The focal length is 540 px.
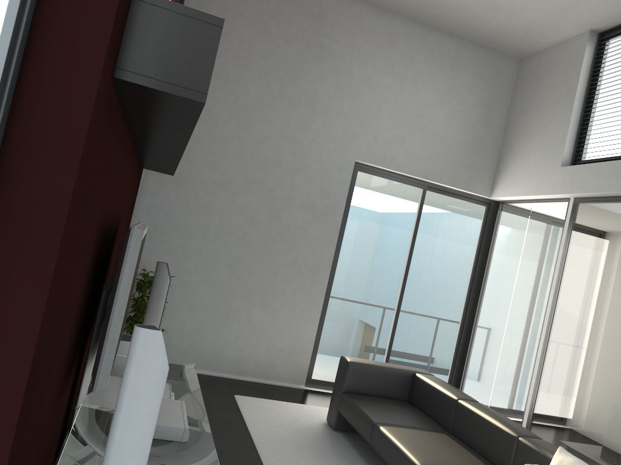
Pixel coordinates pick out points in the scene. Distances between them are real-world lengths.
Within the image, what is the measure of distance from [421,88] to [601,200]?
2381 mm

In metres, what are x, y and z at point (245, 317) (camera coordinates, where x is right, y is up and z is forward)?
(-0.72, -0.94, 5.94)

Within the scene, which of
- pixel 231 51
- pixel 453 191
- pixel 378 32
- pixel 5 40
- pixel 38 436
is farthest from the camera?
pixel 453 191

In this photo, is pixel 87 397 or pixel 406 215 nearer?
pixel 87 397

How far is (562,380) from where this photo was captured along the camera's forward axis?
5.20 metres

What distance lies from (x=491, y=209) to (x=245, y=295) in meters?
3.33

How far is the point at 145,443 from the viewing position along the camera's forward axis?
6.44 ft

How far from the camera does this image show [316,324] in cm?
617

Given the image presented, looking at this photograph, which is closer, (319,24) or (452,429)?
(452,429)

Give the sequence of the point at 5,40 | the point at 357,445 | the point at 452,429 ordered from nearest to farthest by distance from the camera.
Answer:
the point at 5,40, the point at 452,429, the point at 357,445

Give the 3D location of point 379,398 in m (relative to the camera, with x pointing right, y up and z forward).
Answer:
(0.63, -1.51, 4.90)

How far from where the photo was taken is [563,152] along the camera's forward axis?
566 cm

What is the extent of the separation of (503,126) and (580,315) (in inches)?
105

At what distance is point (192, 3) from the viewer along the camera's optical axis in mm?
5676

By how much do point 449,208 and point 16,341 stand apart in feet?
19.3

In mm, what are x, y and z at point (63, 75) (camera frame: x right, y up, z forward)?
(-680, 434, 1483)

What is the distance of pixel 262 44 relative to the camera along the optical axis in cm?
589

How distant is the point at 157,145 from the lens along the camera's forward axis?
3207 mm

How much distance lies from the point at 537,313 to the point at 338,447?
2.68 m

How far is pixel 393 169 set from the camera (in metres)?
6.37

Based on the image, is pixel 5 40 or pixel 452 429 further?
pixel 452 429

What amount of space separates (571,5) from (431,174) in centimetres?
224

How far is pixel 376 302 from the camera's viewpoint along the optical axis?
6475 millimetres
